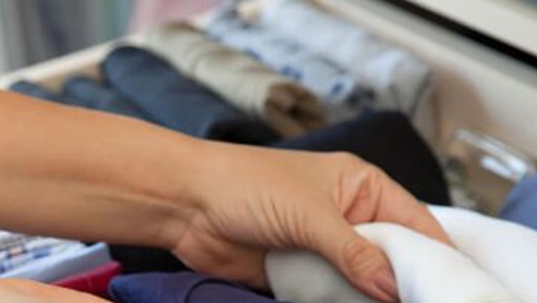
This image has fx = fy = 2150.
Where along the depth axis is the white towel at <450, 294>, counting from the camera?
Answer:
1.05 metres.
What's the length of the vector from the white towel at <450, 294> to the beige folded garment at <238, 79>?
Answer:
0.40 metres.
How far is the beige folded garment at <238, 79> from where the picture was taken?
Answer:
1.42 metres.
